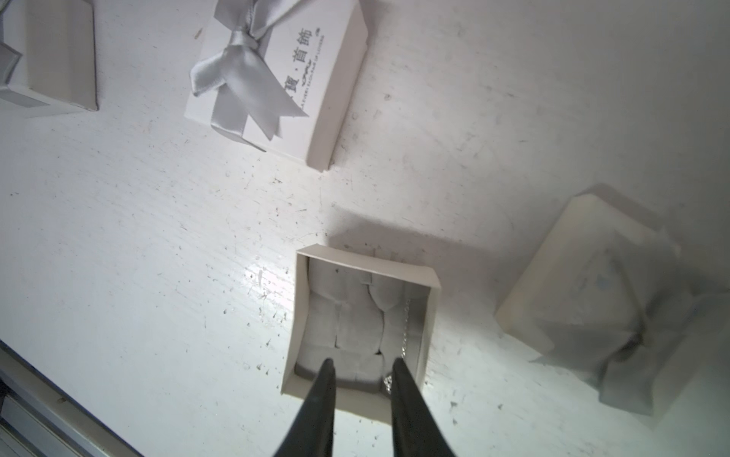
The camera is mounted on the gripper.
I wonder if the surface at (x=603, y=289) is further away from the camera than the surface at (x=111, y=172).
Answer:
no
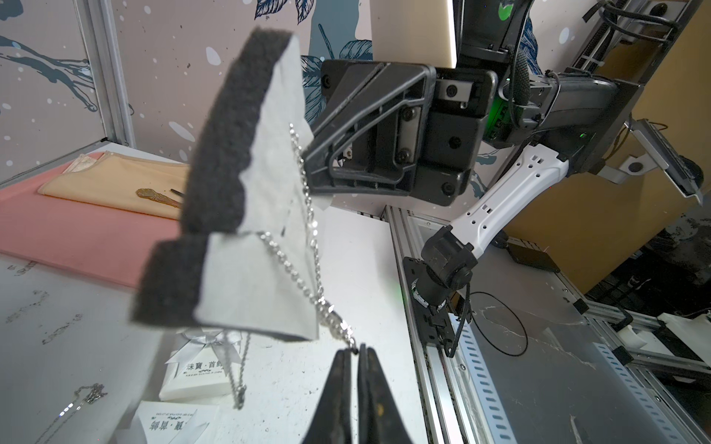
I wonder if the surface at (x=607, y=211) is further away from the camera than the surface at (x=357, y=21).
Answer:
yes
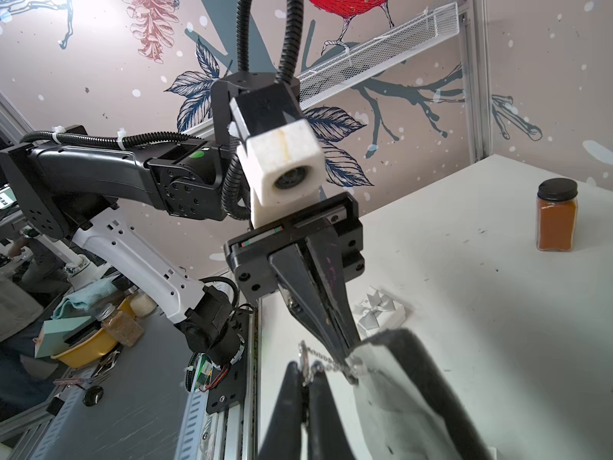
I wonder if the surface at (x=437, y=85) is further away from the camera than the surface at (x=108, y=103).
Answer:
yes
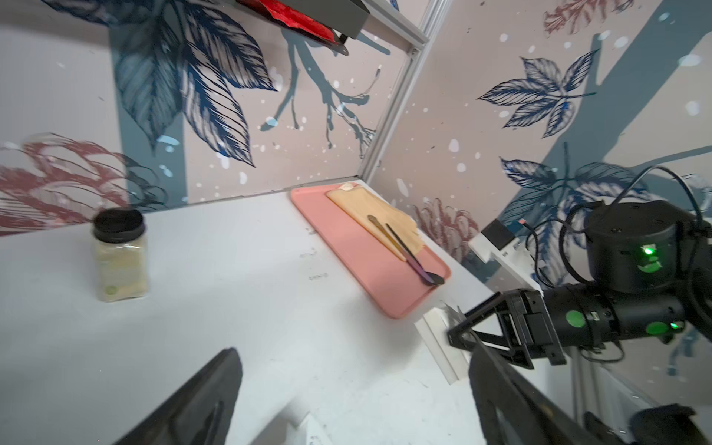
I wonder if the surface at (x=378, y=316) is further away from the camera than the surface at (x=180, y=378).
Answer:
yes
